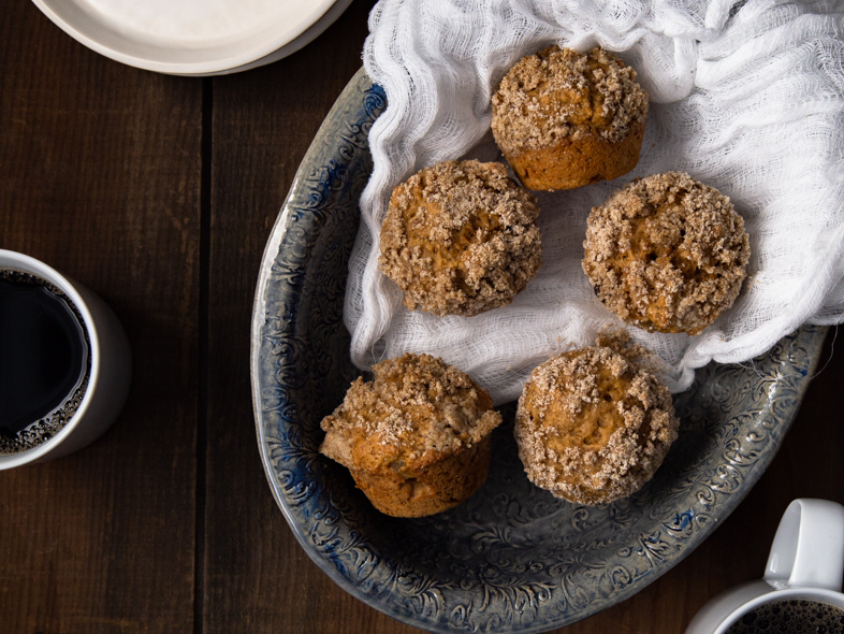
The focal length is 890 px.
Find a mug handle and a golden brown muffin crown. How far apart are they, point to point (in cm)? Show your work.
Mug handle: at (810, 546), depth ≈ 35.7 cm
Golden brown muffin crown: at (412, 436), depth ≈ 34.1 cm
Difference in the image plane ≈ 16.5 cm
Depth difference = 35.7 - 34.1 = 1.6 cm
Total distance = sqrt(difference in the image plane^2 + depth difference^2) = sqrt(16.5^2 + 1.6^2) = 16.6 cm
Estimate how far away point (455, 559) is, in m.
0.40
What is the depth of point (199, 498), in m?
0.42
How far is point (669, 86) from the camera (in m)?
0.36
